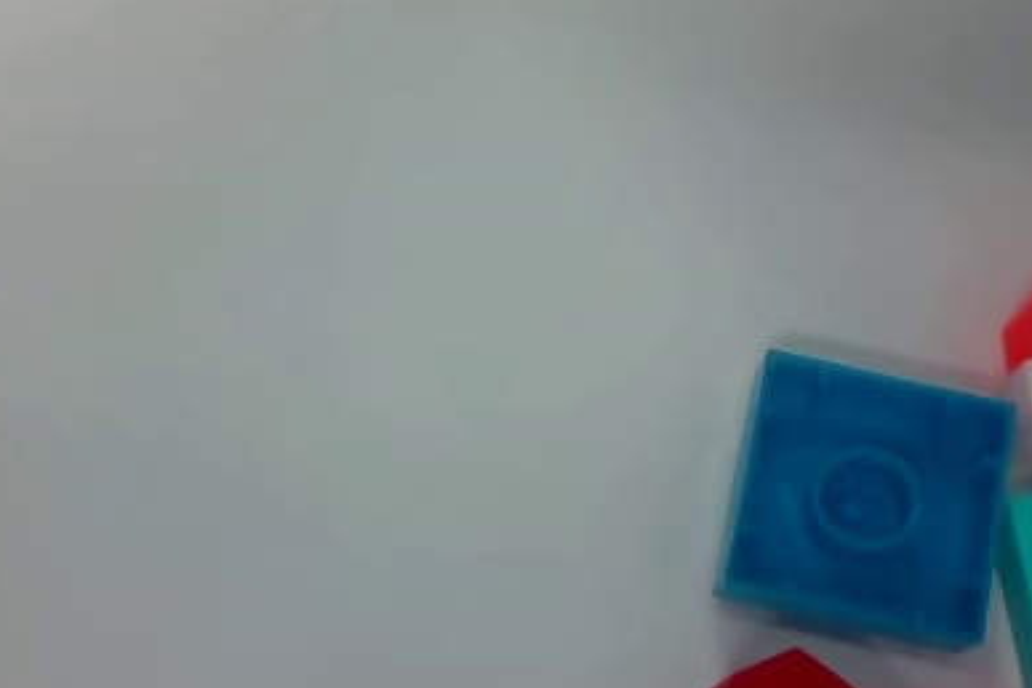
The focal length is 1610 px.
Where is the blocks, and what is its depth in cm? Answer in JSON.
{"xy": [870, 492], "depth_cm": 20.4}
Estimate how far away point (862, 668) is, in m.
0.208
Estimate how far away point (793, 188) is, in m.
0.230
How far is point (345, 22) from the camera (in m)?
0.239
